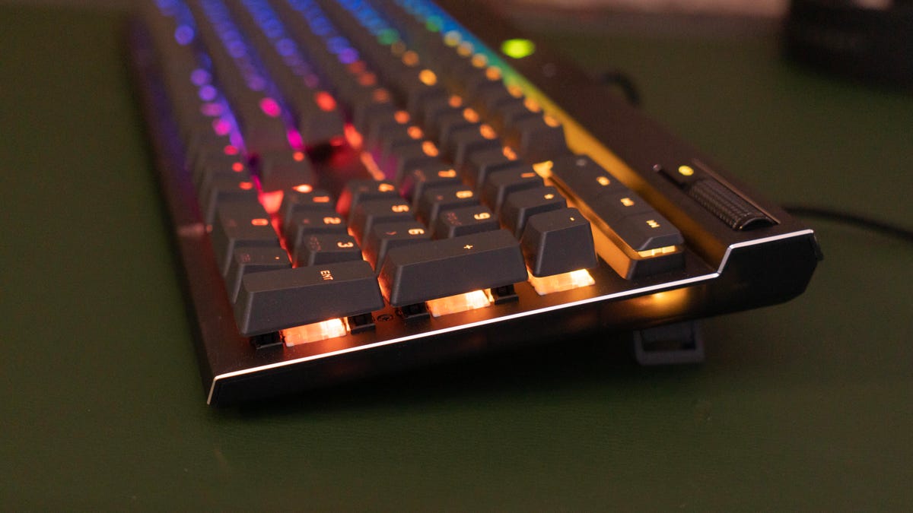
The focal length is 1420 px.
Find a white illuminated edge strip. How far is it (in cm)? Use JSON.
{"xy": [512, 316], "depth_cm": 36.5}
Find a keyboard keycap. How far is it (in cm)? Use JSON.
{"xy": [451, 263], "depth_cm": 36.3}
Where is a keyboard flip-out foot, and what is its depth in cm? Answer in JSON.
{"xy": [668, 344], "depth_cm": 40.7}
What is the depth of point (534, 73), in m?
0.50
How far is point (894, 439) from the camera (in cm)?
36.9
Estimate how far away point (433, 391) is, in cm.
37.9
